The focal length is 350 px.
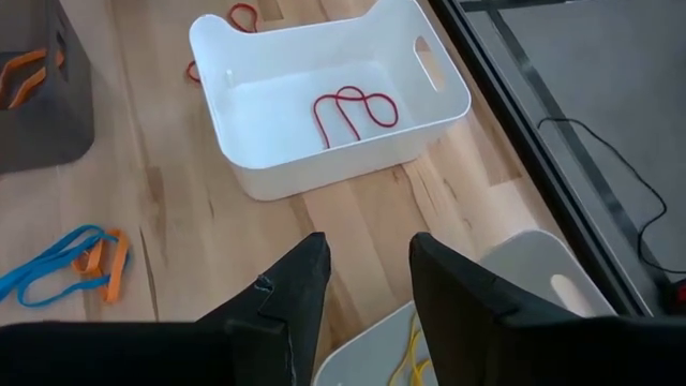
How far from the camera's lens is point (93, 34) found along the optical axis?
33.5cm

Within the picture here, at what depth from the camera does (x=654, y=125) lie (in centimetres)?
168.0

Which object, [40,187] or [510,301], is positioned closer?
[510,301]

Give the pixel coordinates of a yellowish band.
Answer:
(411, 359)

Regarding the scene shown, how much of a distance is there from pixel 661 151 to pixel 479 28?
3.388ft

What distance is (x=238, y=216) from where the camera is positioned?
291 mm

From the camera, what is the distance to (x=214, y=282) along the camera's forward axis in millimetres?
268

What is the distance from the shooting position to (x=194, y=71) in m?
0.338

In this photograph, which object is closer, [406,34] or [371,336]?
[371,336]

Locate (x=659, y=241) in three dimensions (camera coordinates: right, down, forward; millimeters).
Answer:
(1293, 206, 1413)

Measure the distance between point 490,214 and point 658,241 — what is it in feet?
5.205

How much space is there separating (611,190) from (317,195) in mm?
1649

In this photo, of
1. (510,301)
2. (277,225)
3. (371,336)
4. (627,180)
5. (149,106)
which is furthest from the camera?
(627,180)

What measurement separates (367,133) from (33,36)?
0.321 m

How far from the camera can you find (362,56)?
36.1 cm

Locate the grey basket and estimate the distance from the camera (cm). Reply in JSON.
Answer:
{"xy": [535, 273], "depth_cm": 26.5}

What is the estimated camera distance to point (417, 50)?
0.337 metres

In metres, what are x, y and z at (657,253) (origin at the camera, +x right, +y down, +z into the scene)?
(1.260, 0.249, 1.387)

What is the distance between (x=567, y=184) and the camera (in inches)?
13.39
